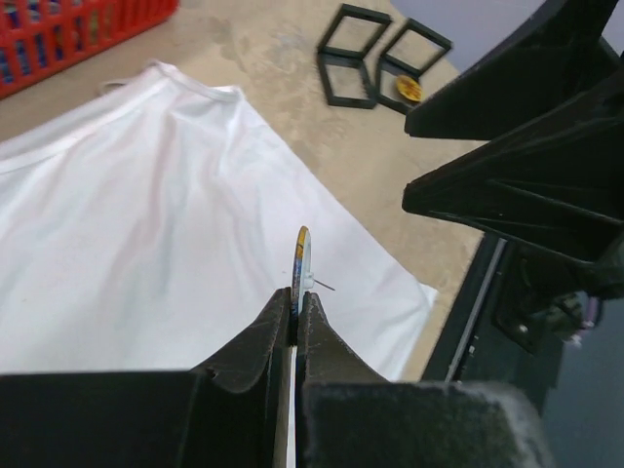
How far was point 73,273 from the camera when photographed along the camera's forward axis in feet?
0.917

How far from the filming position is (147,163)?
33.1 cm

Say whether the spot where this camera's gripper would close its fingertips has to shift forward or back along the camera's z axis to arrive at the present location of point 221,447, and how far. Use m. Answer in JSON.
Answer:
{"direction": "back", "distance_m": 0.102}

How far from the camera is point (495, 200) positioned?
156mm

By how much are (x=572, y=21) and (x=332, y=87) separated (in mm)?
326

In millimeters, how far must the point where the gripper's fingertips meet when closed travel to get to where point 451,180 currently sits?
78

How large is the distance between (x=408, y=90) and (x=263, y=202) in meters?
0.270

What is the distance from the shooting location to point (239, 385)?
0.063 m

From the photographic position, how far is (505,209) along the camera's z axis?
15.8cm

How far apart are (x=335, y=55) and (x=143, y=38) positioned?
22.2cm

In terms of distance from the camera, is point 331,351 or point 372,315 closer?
point 331,351

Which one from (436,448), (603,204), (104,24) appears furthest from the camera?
(104,24)

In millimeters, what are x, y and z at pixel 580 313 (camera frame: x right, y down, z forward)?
(343, 100, 492)

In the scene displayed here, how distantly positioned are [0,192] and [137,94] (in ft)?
0.455

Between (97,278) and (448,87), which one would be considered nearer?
(448,87)

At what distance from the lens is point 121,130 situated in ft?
1.081

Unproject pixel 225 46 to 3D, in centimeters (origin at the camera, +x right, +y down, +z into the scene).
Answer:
(-10.2, -21.0, 41.5)

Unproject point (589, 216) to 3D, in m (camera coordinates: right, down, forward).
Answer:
(0.104, -0.008, 0.145)

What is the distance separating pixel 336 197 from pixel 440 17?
400mm

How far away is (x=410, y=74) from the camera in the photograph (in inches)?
20.70

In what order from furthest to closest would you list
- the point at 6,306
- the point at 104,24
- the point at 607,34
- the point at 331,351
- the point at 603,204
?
the point at 607,34 → the point at 104,24 → the point at 6,306 → the point at 603,204 → the point at 331,351

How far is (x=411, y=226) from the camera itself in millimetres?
444

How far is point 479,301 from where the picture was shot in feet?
1.481

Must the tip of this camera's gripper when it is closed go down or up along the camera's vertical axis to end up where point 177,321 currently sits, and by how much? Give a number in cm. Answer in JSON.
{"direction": "down", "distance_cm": 4.2}

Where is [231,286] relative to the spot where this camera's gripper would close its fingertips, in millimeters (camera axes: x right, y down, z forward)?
(-67, 18, 181)

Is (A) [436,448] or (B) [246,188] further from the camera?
(B) [246,188]

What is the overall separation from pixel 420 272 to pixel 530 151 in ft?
0.991
